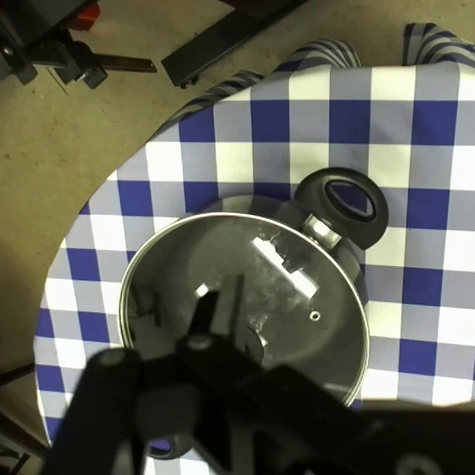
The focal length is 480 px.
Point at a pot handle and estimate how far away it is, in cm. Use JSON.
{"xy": [355, 226], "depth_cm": 40.7}
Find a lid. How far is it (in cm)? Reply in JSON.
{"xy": [303, 307], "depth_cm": 56.0}
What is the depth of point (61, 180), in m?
1.447
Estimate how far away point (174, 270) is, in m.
0.546
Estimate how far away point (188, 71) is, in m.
1.218
